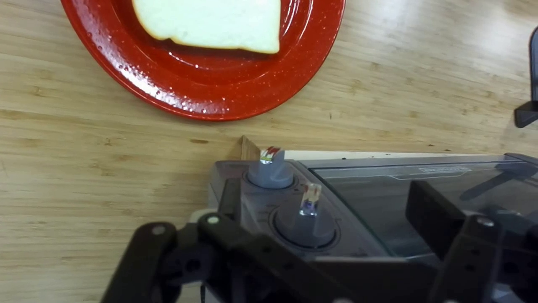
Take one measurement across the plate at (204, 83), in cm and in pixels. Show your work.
Physical size: about 21.3 cm
Edge pixels: (96, 60), (324, 60)
Size in the image = 324 - 96 = 228 px
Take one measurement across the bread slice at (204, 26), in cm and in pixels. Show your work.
Physical size: about 12.3 cm
Edge pixels: (143, 26), (279, 26)
Size in the image = 279 - 143 = 136 px
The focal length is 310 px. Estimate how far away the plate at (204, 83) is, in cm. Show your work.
Depth = focal length * physical size / size in the image = 310 * 21.3 / 228 = 29.0 cm
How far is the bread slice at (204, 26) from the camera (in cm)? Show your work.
Depth = focal length * physical size / size in the image = 310 * 12.3 / 136 = 28.0 cm
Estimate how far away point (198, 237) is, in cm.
11.2
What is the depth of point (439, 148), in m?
0.442
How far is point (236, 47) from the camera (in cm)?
29.0
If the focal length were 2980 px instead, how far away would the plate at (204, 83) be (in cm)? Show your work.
Depth = focal length * physical size / size in the image = 2980 * 21.3 / 228 = 278.4 cm
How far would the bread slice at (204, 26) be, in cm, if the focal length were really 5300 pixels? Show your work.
Depth = focal length * physical size / size in the image = 5300 * 12.3 / 136 = 479.3 cm
